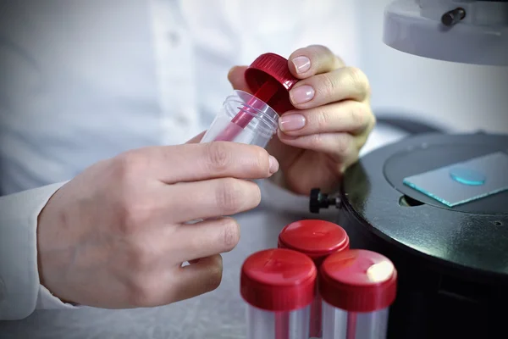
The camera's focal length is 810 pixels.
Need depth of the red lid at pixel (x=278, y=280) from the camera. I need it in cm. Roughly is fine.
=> 37 cm
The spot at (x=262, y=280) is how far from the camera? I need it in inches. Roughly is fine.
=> 14 in
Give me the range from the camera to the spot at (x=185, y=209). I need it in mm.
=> 400 mm
